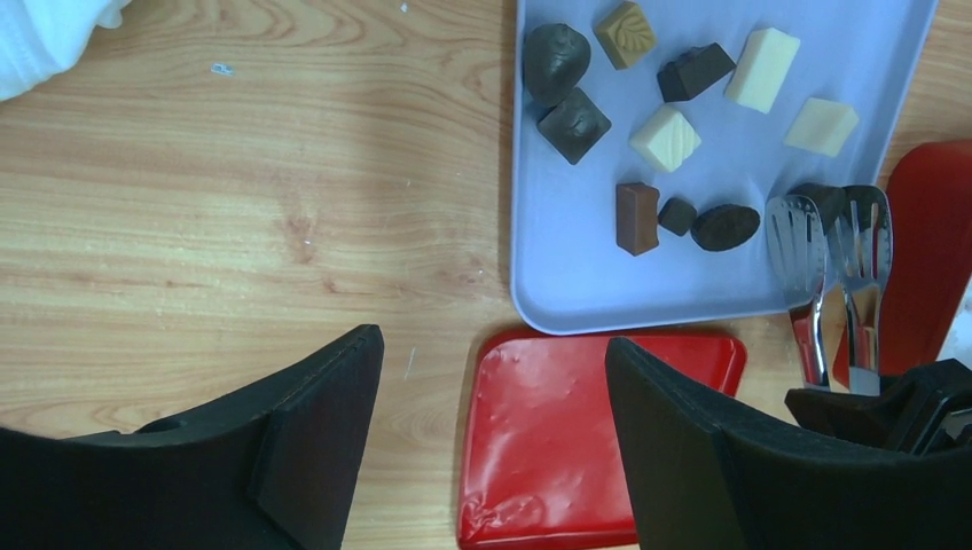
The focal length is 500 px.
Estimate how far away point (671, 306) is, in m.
0.31
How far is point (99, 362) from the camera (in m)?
0.25
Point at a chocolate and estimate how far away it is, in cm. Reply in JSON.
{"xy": [636, 197], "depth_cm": 25.4}
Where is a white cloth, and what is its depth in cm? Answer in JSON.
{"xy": [45, 25], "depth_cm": 15.9}
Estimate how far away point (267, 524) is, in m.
0.08
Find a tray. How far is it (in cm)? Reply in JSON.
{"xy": [585, 289], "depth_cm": 29.3}
